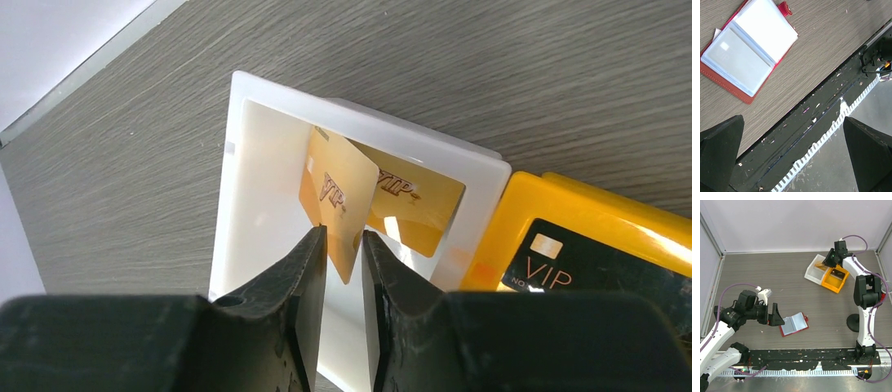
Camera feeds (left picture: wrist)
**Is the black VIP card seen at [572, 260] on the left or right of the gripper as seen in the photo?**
I'd say right.

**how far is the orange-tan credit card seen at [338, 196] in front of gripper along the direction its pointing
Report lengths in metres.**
0.019 metres more.

